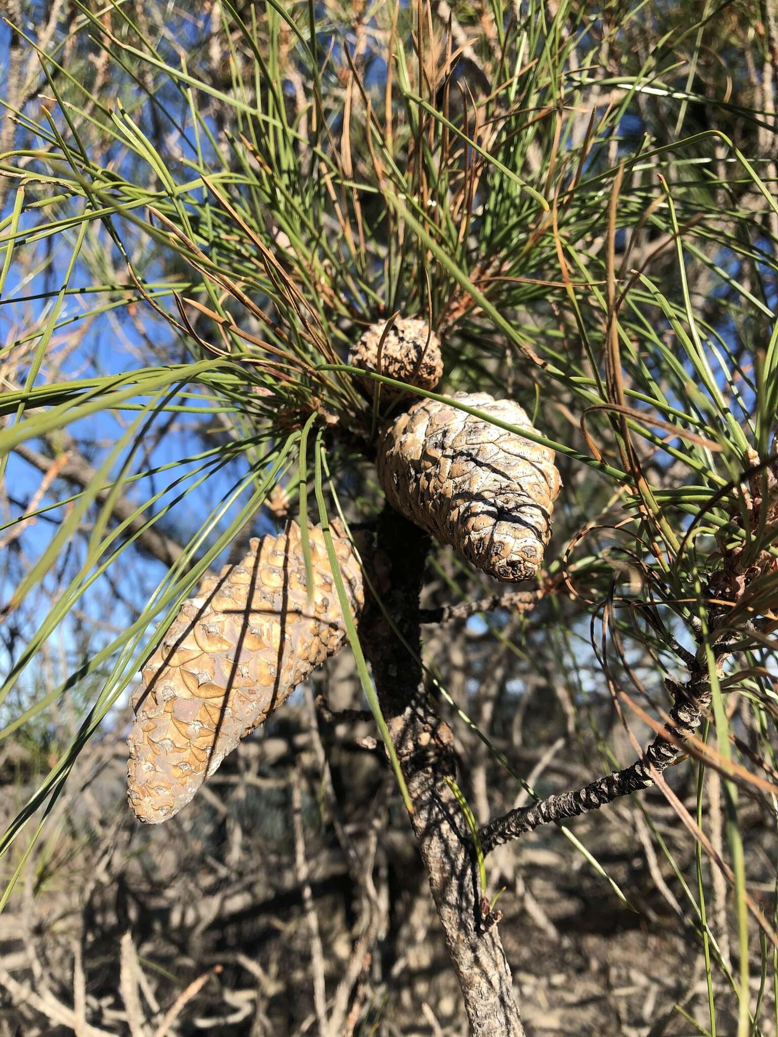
**Straight-line distance, the pine branch at (x=616, y=779) to the elongated pine cone at (x=233, y=663)? In meters, please.**
0.127 meters.

**The length of the elongated pine cone at (x=233, y=663) is what? In meters, please.**
0.114 meters.

**How broad is the elongated pine cone at (x=233, y=663)? In meters, please.**
0.045 meters.

**From this photo, how wide is the pine branch at (x=616, y=779)? In meters, please.**
0.008 meters.

